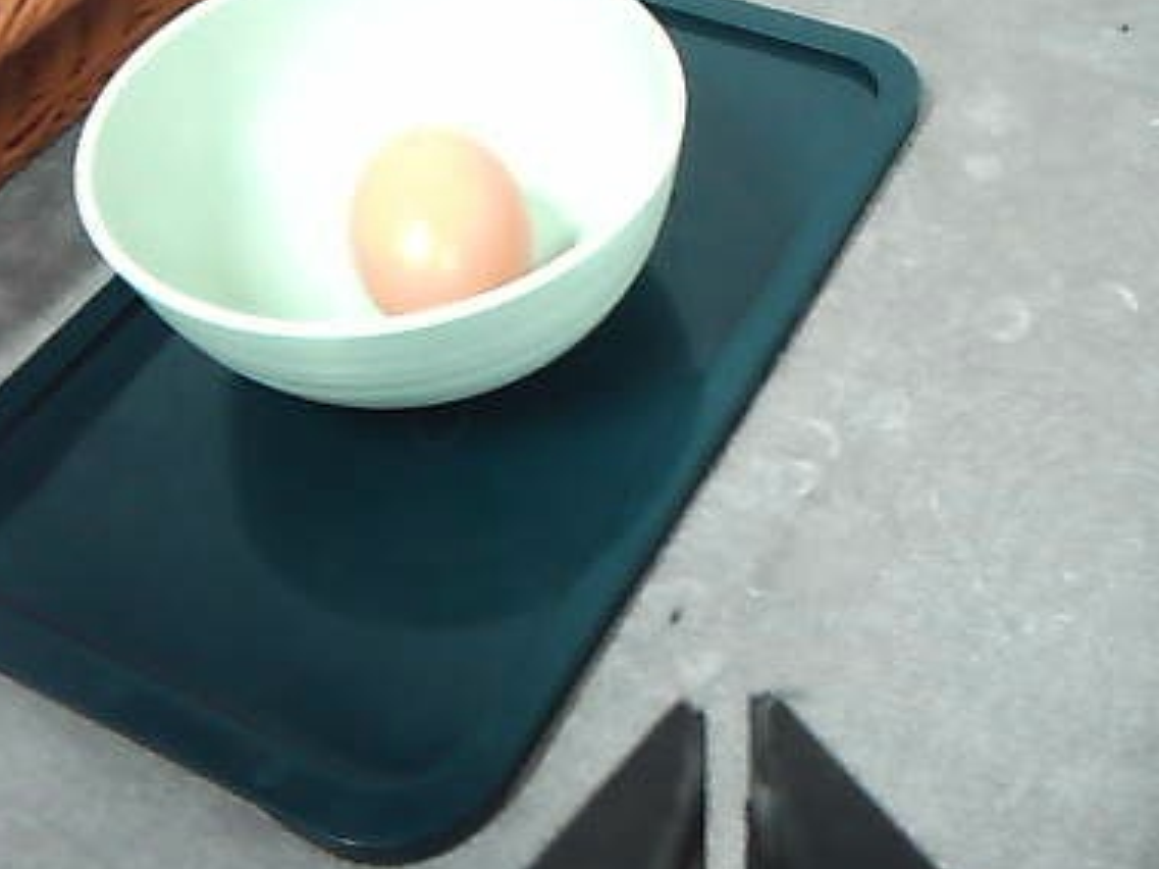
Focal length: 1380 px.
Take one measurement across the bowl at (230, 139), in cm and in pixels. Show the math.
True span: about 12.2 cm
Edges: (74, 172), (674, 172)
Apparent span = 674 - 74 = 600 px
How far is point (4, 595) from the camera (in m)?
0.303
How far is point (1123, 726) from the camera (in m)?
0.281
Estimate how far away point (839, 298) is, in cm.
35.5
